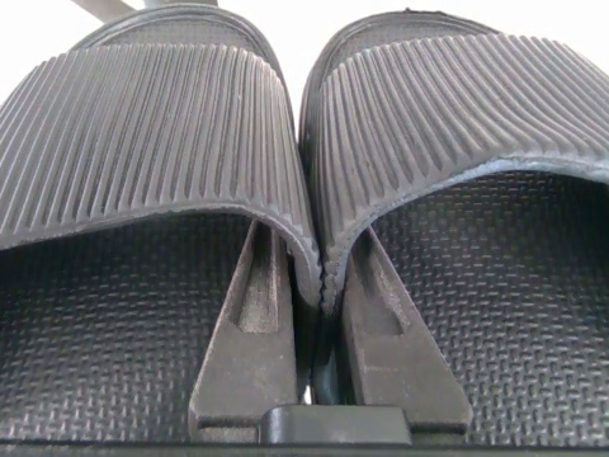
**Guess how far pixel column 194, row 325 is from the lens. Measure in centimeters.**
10.6 centimeters.

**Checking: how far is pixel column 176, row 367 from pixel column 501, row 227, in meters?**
0.097 meters.

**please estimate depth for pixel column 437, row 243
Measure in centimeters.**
12.1 centimeters.

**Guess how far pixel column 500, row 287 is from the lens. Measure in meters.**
0.115 meters.

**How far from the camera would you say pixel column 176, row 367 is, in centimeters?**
9.9 centimeters.

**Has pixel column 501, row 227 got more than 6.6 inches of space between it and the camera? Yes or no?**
No.

